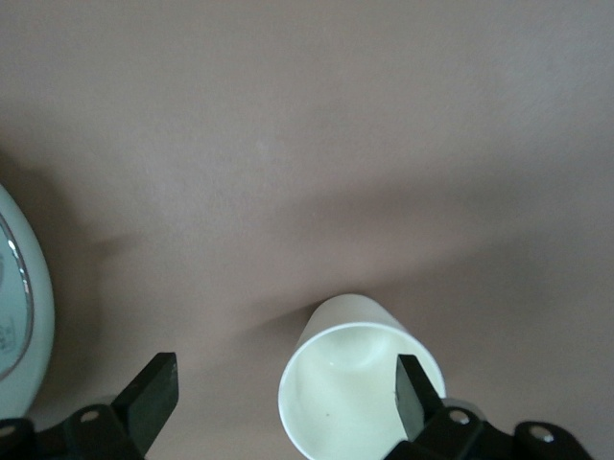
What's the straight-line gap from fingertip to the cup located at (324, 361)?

9.0 cm

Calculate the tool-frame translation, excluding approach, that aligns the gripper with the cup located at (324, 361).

2.0 cm to the right / 3.1 cm down

